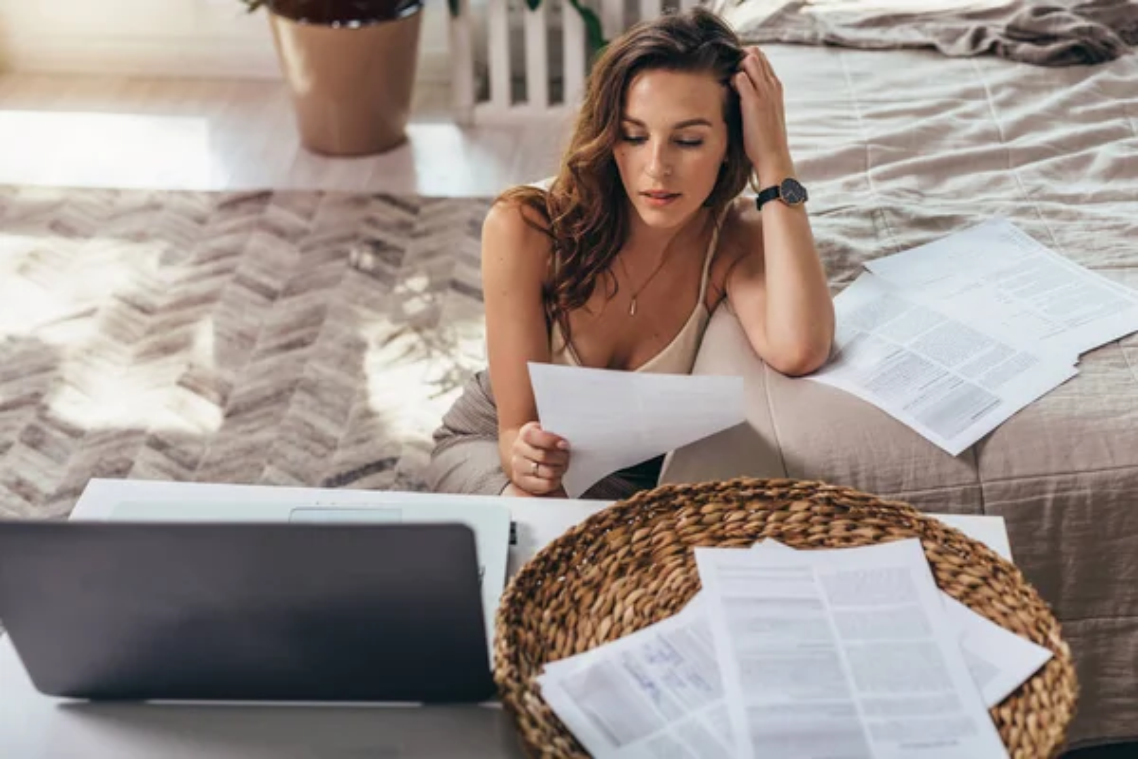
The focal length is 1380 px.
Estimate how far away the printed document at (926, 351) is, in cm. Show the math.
Opposite edges: (836, 295), (1058, 385)
Physical size ~ 27.2 cm
Size in pixels = sqrt((1058 - 836)**2 + (385 - 295)**2) = 240 px
Depth = focal length * physical size / size in pixels = 1380 * 27.2 / 240 = 156.4 cm
